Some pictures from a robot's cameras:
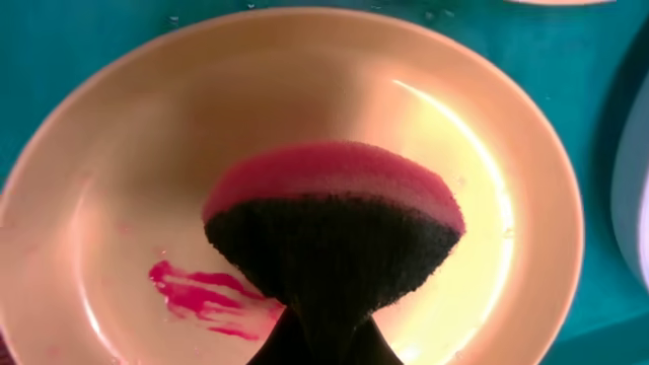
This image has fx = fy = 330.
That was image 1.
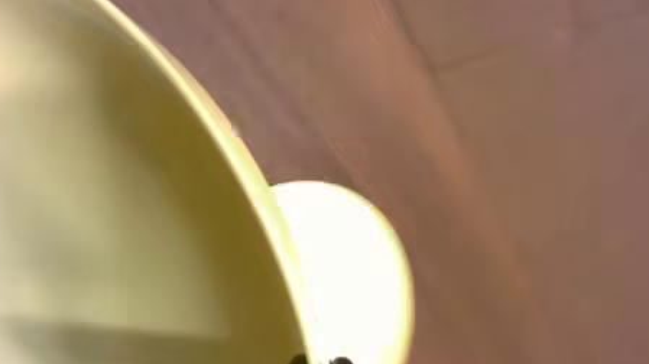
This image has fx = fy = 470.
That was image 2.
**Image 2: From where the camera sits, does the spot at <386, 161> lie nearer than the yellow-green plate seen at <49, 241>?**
no

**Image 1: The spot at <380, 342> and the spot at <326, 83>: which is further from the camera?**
The spot at <326, 83> is more distant.

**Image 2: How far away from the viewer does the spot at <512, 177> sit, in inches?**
I'd estimate 20.2 inches.

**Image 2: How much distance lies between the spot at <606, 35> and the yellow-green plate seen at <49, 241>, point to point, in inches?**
roughly 16.1 inches

